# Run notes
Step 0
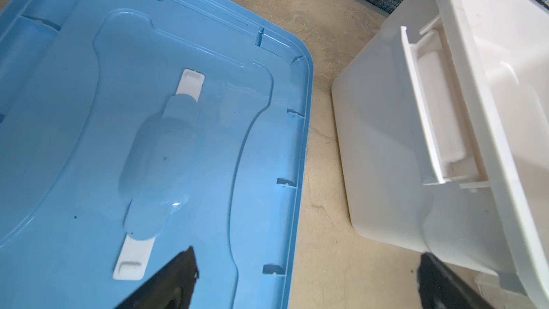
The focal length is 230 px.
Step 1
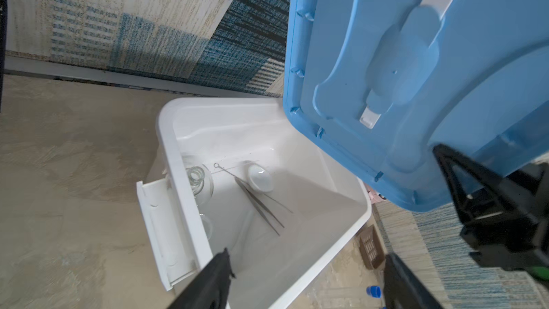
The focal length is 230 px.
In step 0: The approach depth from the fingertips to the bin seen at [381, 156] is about 119 mm.
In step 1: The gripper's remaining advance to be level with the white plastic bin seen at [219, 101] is 214 mm.
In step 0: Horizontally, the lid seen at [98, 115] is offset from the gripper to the left.
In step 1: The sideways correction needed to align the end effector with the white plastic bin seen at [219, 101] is 105 mm left.
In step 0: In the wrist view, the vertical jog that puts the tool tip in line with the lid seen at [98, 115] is 20 mm up.
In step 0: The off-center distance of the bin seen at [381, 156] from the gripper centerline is 72 mm right.
